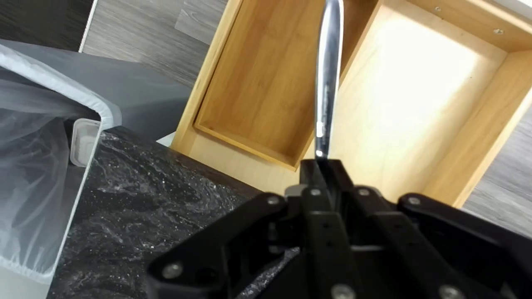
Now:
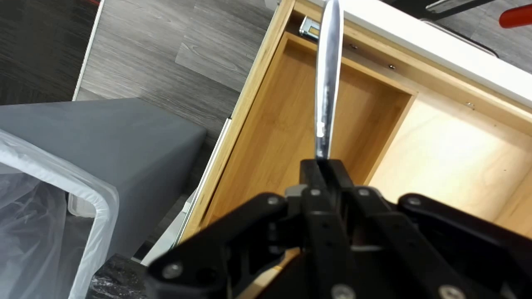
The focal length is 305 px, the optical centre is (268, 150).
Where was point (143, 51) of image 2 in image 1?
[144, 17]
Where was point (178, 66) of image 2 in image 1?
[178, 32]
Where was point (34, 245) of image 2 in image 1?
[39, 178]
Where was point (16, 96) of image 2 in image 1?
hidden
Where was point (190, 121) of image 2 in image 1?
[188, 87]
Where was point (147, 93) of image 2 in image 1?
[147, 59]
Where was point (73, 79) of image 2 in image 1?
[76, 44]
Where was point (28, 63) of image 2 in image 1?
[33, 27]
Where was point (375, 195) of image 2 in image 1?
on the gripper
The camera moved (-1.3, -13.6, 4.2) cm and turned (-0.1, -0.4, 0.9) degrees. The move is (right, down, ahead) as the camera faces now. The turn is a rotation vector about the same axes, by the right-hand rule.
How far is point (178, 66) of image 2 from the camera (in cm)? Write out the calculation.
In image 1: (178, 32)
Lens distortion: small
Corrected for the turn = (178, 32) rotated by (0.1, 0.4, -0.9) degrees = (178, 33)
Disparity in y = 33 − 66 = -33 px
Pixels from centre = 33 − 150 = -117 px
Depth = (focal length × move down − pixels from centre × move ahead) ÷ disparity = (305 × (-13.6) − (-117) × 4.2) ÷ (-33) = (-4148 − (-491.4)) ÷ (-33) = -3656.6 ÷ (-33) = 110.8 cm
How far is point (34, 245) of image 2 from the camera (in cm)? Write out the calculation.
In image 1: (39, 178)
Lens distortion: small
Corrected for the turn = (39, 178) rotated by (0.1, 0.4, -0.9) degrees = (43, 181)
Disparity in y = 181 − 245 = -64 px
Pixels from centre = 181 − 150 = 31 px
Depth = (focal length × move down − pixels from centre × move ahead) ÷ disparity = (305 × (-13.6) − 31 × 4.2) ÷ (-64) = (-4148 − 130.2) ÷ (-64) = -4278.2 ÷ (-64) = 66.8 cm
